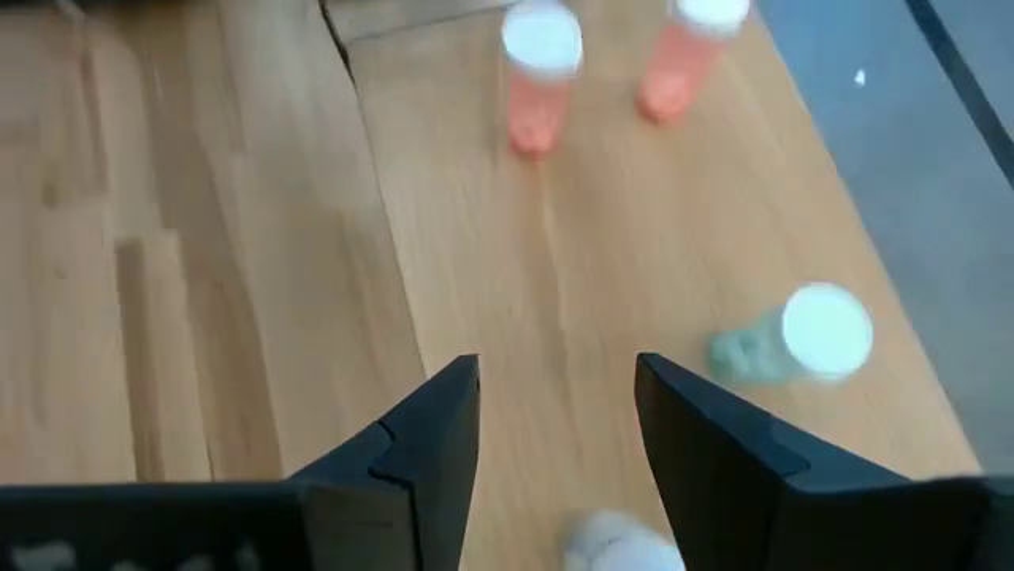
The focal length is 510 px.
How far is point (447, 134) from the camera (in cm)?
22.5
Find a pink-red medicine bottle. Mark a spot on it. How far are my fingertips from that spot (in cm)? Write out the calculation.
Where the fingertips would meet: pixel (567, 374), depth ≈ 10.9 cm
Pink-red medicine bottle: pixel (541, 32), depth ≈ 16.9 cm
Forward = object depth - fingertip depth = 16.9 - 10.9 = 6.0 cm
Right of the fingertips ≈ -0.3 cm
Down from the fingertips ≈ -10.3 cm
Straight-line distance = √(forward² + right² + down²) = √(6.0² + (-0.3)² + (-10.3)²) = 11.9 cm
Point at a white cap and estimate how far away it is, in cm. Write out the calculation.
Pixel: (826, 318)
Opposite edges: (792, 296), (860, 364)
Size in the image = √((860 - 792)² + (364 - 296)²) = 96 px
Physical size ≈ 2.6 cm
Distance = focal length × physical size / size in the image = 510 × 2.6 / 96 = 13.8 cm
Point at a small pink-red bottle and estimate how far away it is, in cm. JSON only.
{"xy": [702, 24], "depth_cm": 17.1}
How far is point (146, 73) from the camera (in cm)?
39.1
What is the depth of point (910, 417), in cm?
19.9
